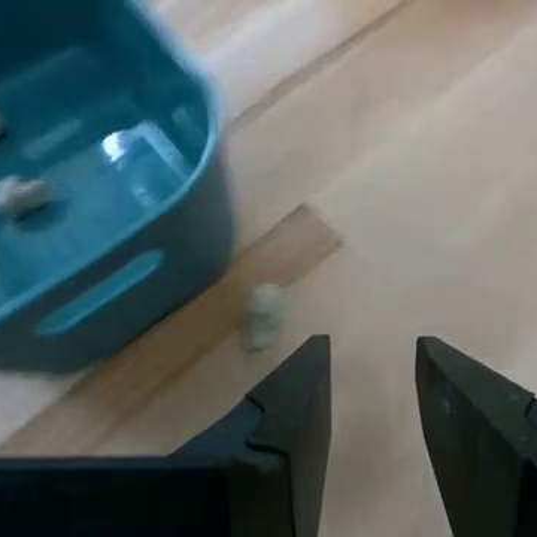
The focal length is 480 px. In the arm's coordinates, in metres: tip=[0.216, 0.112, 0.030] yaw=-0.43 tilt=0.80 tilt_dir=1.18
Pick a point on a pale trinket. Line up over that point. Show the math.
Pale trinket: at (261, 308)
Going straight down, the gripper lands at: (371, 394)
Error right in the image: about -0.034 m
Error up in the image: about 0.028 m
Image right, in the arm's axes = (cos(yaw), sin(yaw)) = (cos(-0.43), sin(-0.43)) = (0.909, -0.417)
Image up, in the arm's axes = (-sin(yaw), cos(yaw)) = (0.417, 0.909)
Move = error right * image right + error up * image up = -0.034 * (0.909, -0.417) + 0.028 * (0.417, 0.909) = (-0.019, 0.040) m
Goal = tip + move = (0.216, 0.112) + (-0.019, 0.040) = (0.197, 0.152) m
Length of the move = sqrt((-0.019)^2 + 0.040^2) = 0.044 m
Already lined up (within 0.02 m)? 0.044 >= 0.02, so no
